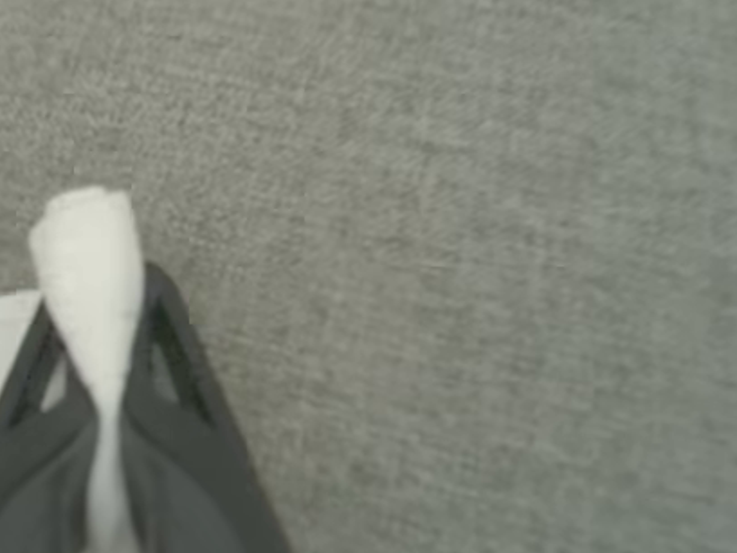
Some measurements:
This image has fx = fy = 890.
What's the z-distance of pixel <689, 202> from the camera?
About 5.5 in from the camera.
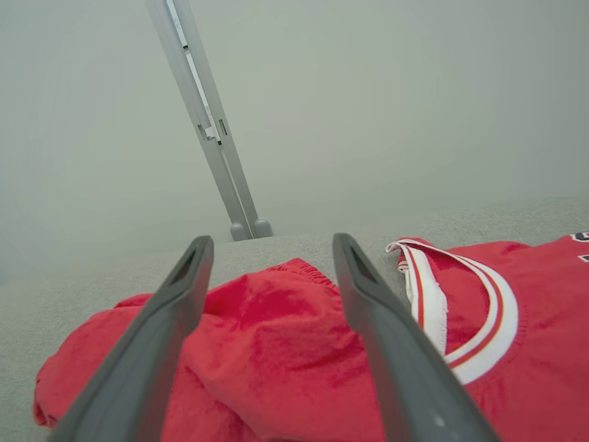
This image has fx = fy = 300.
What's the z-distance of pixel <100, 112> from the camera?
About 26.2 in from the camera.
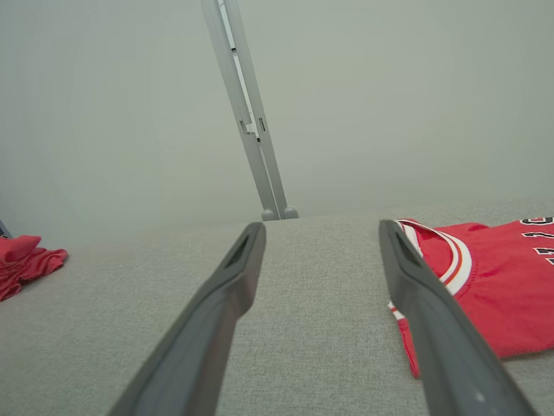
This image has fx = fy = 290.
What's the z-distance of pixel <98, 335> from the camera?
About 13.2 in from the camera.
